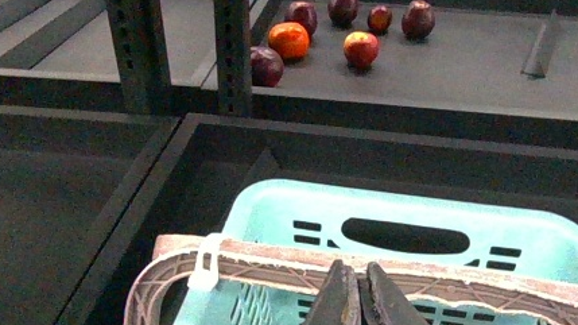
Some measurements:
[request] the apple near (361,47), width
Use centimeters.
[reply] about 7.0 centimeters
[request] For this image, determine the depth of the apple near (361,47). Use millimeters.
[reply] about 1122 millimeters
